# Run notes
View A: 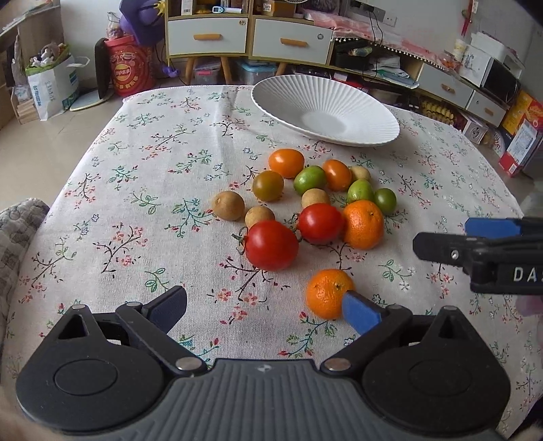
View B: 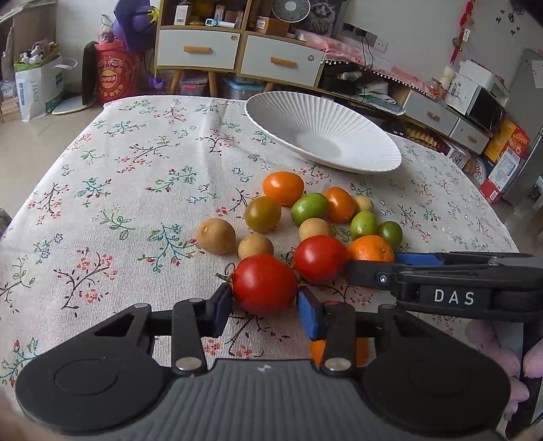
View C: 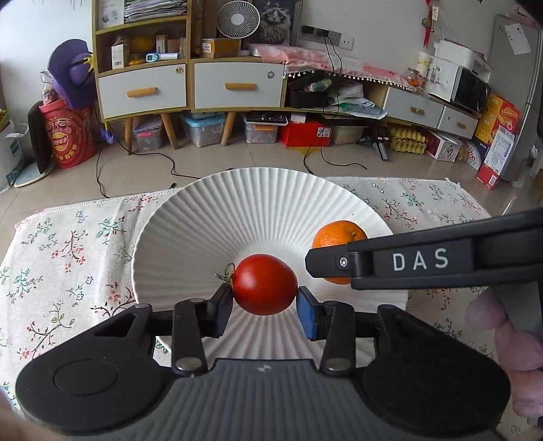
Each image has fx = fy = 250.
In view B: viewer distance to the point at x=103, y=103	98 centimetres.
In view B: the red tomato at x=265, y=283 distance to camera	14 centimetres.
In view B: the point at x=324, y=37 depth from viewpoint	92 centimetres.
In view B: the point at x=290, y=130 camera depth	32 centimetres.
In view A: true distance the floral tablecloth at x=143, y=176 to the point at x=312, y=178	18 centimetres.
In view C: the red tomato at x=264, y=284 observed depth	13 centimetres.
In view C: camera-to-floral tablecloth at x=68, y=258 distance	20 centimetres.
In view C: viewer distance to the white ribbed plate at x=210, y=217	22 centimetres.
